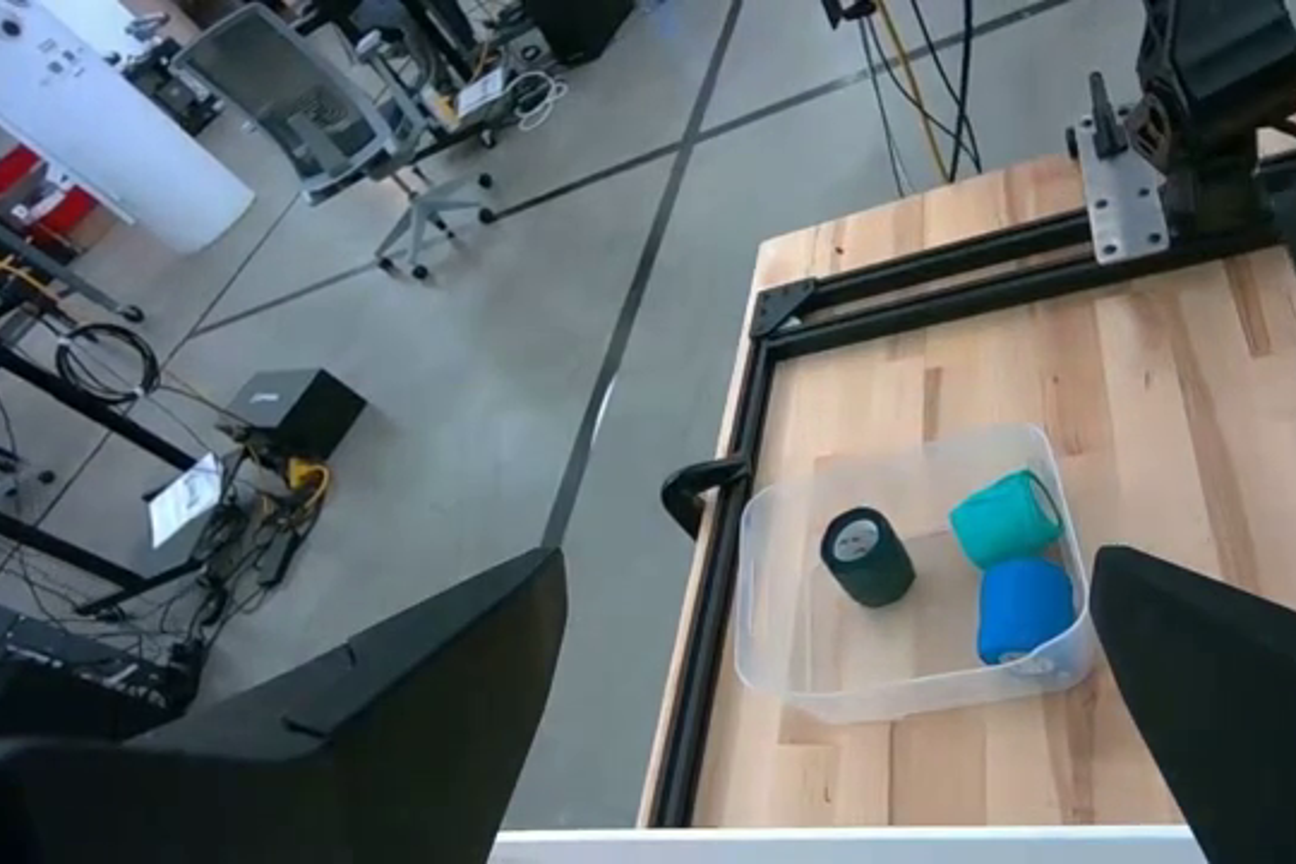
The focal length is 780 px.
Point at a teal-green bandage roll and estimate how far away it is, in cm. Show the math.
Position in the image: (1009, 524)
Edge pixels: (989, 488), (1025, 556)
Size in pixels = √((1025 − 989)² + (556 − 488)²) = 77 px
Actual size ≈ 4.4 cm
Distance from the camera = focal length × actual size ÷ size in pixels = 780 × 4.4 ÷ 77 = 44.6 cm
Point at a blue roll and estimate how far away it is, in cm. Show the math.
Position in the image: (1026, 586)
Edge pixels: (980, 612), (1074, 612)
Size in pixels = 1074 − 980 = 94 px
Actual size ≈ 5.0 cm
Distance from the camera = focal length × actual size ÷ size in pixels = 780 × 5.0 ÷ 94 = 41.5 cm
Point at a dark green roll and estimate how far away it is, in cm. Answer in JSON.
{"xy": [865, 555], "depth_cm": 46.7}
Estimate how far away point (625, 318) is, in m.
2.472
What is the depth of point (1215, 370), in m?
0.500
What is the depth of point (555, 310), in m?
2.700
